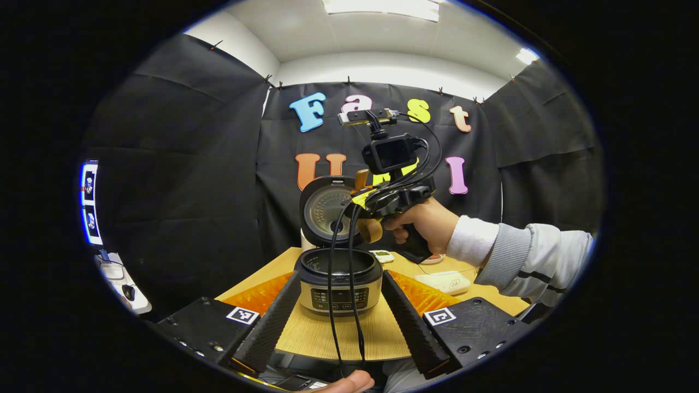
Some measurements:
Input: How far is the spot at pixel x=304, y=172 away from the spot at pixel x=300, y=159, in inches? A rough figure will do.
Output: 4 in
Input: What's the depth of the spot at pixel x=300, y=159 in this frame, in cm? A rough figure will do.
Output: 105 cm
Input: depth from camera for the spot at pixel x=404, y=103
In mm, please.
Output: 1020 mm
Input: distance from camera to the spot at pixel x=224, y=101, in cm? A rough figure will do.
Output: 66 cm
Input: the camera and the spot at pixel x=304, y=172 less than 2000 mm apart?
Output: yep
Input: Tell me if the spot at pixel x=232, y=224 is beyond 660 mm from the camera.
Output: yep
